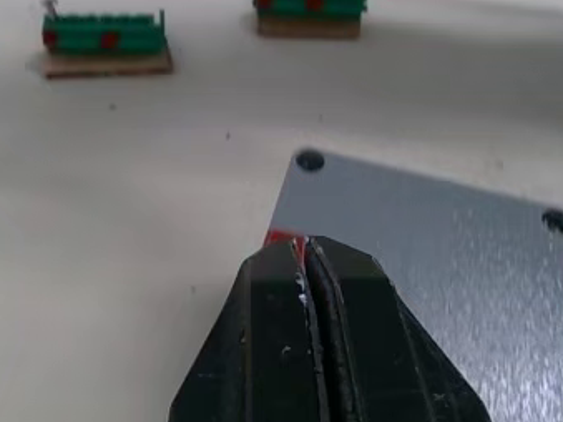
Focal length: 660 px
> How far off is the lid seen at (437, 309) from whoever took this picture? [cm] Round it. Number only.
14
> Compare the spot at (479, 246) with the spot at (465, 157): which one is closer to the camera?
spot at (479, 246)
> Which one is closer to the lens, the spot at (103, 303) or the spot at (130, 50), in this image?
spot at (103, 303)
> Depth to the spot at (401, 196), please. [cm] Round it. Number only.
15
